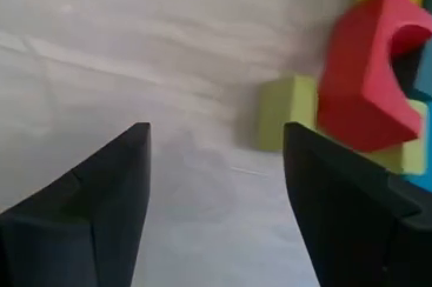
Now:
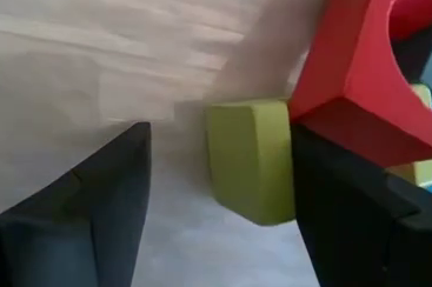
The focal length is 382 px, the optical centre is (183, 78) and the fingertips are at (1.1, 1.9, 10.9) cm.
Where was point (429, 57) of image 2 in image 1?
[417, 71]
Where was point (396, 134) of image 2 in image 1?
[389, 121]
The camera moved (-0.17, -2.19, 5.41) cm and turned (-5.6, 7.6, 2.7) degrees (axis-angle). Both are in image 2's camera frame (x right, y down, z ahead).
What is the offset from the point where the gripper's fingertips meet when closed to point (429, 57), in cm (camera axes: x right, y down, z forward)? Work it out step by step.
Match in image 1: (417, 71)
Lens distortion: small
With the camera's turn undone = (417, 71) rotated by (5.6, -7.6, -2.7) degrees = (352, 26)
Parallax in x = 352 - 429 = -77 px
Pixels from centre = 352 - 183 = 169 px
Depth = (focal length * move right - pixels from centre * move ahead) / parallax = (382 * (-0.17) - 169 * 5.41) / (-77) = (-64.94 - 914.29) / (-77) = -979.23 / (-77) = 12.7 cm
Right of the camera = (x - centre x) * depth / focal length = (429 - 183) * 12.7 / 382 = 8.2 cm
Down from the camera = (y - centre y) * depth / focal length = (57 - 78) * 12.7 / 382 = -0.7 cm
From the fingertips = (right, down, depth) - fingertips = (8.2, -0.7, 12.7) - (1.1, 1.9, 10.9) = (7.1, -2.6, 1.8) cm
Between the fingers? no
